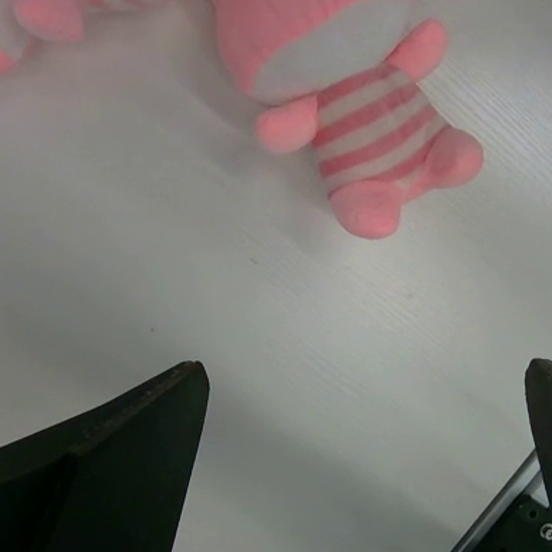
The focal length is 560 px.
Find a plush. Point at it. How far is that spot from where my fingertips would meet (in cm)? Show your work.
Where the fingertips would meet: pixel (364, 376), depth ≈ 14.9 cm
Plush: pixel (316, 42), depth ≈ 29.7 cm
Ahead = object depth - fingertip depth = 29.7 - 14.9 = 14.8 cm
Right of the fingertips ≈ -2.4 cm
Down from the fingertips ≈ -15.9 cm
Distance = √(ahead² + right² + down²) = √(14.8² + (-2.4)² + (-15.9)²) = 21.9 cm
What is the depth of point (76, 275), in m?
0.376
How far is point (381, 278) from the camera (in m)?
0.409
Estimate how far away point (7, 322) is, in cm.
37.5
